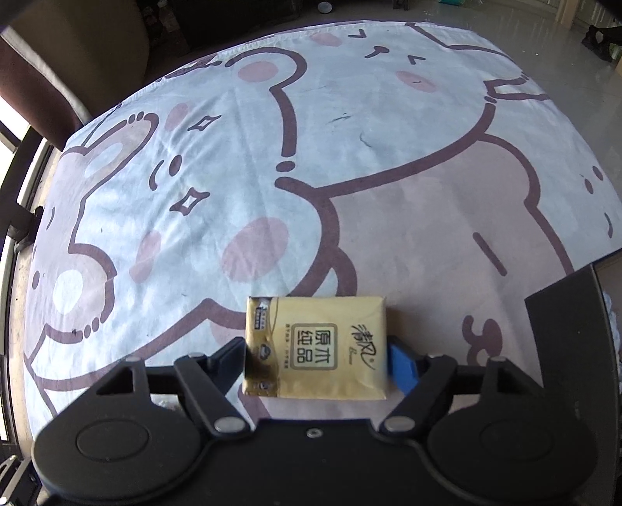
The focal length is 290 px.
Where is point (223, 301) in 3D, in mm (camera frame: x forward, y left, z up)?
(182, 61, -21)

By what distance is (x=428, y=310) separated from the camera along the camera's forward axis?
0.541 feet

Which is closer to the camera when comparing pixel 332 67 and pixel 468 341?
pixel 468 341

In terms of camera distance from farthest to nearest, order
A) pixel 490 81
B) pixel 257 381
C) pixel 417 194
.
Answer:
pixel 490 81
pixel 417 194
pixel 257 381

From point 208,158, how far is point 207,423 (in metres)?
0.231

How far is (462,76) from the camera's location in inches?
9.55

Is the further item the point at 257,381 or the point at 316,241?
the point at 316,241

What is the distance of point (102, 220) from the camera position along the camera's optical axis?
0.229 metres

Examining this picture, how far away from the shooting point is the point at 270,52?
28.3 centimetres

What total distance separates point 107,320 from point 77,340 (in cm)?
5.1

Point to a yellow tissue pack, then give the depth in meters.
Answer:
[331,350], 0.123 meters

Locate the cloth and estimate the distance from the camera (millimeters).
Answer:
(271,155), 221 millimeters

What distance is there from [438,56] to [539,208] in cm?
22.8

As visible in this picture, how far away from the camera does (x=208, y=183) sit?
0.219 m

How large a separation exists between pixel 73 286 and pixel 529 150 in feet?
1.495

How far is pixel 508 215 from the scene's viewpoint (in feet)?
0.588

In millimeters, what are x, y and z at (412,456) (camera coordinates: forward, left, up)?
(46, -19, -36)

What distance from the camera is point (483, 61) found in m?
0.255

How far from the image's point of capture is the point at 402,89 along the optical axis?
0.237 m
